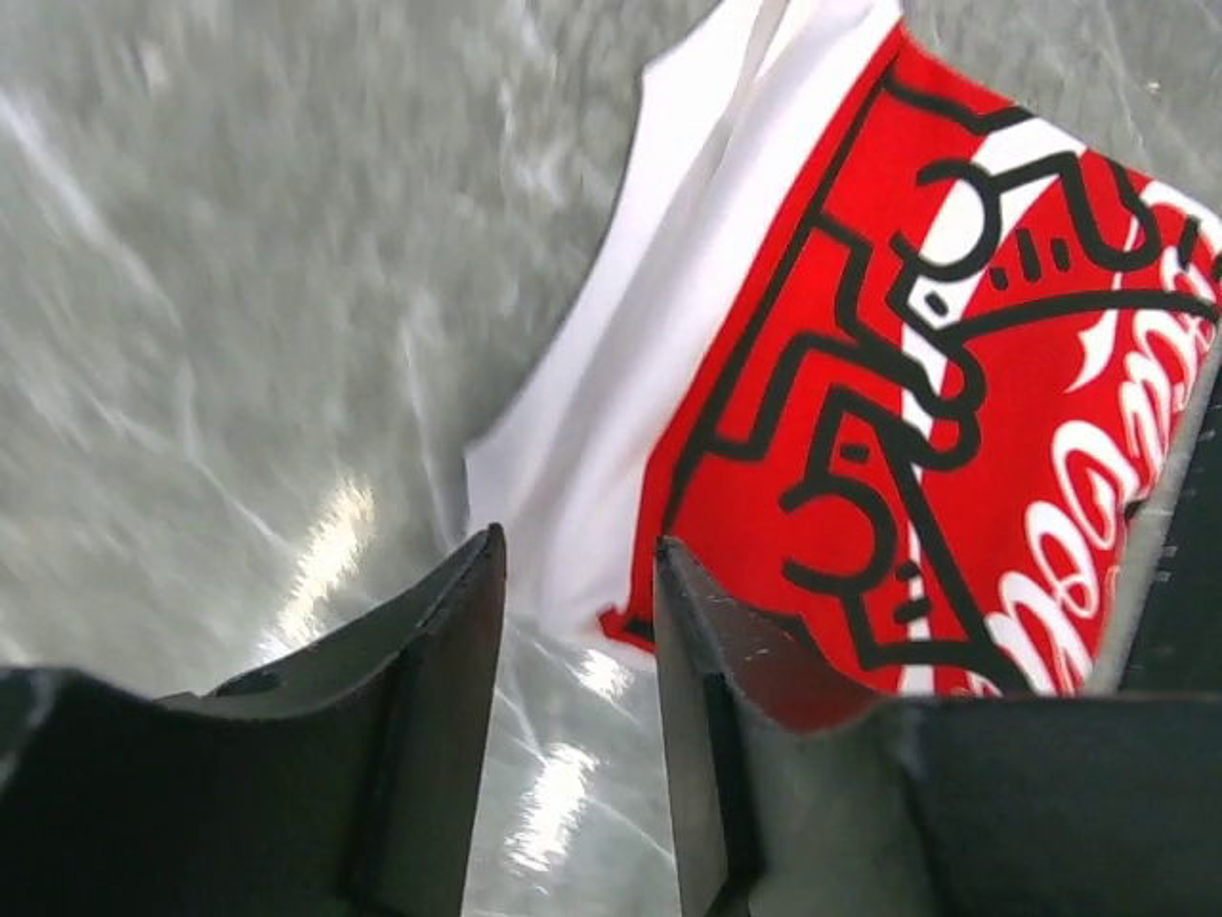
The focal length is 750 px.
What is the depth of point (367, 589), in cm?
24.3
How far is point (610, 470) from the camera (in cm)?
23.1
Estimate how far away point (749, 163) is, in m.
0.24
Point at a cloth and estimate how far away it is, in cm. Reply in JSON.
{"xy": [884, 339], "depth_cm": 24.8}
